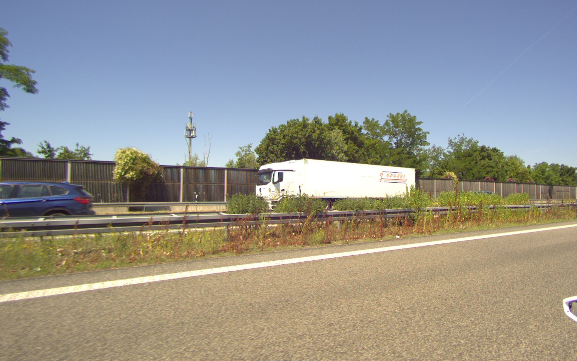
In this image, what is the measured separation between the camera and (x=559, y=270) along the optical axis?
544cm

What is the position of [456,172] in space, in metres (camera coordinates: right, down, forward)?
(30.20, -1.84, 53.83)

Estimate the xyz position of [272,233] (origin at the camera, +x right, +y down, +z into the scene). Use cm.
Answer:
(-46, 127, 764)

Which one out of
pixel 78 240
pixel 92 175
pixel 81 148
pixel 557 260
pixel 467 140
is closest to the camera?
pixel 557 260

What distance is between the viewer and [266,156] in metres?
34.9

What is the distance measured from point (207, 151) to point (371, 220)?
32932 millimetres

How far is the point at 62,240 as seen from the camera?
21.1 ft

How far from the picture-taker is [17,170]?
68.8 feet

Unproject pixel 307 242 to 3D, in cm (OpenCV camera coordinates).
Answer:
(43, 145, 747)

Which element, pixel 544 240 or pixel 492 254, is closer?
pixel 492 254

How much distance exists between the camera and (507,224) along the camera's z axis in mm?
11978

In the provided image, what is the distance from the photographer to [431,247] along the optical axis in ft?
23.8

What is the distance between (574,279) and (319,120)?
33.4m

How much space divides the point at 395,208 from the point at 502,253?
463 cm

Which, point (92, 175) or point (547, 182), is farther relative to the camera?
point (547, 182)

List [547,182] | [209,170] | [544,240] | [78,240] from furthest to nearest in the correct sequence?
[547,182]
[209,170]
[544,240]
[78,240]

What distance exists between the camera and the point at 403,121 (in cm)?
4079

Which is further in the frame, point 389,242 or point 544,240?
point 544,240

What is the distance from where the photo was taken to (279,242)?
753 centimetres

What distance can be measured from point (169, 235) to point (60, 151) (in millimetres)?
30521

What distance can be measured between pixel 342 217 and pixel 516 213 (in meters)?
9.87

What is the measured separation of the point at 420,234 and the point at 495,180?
57.4 meters

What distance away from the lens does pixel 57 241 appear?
6620 millimetres
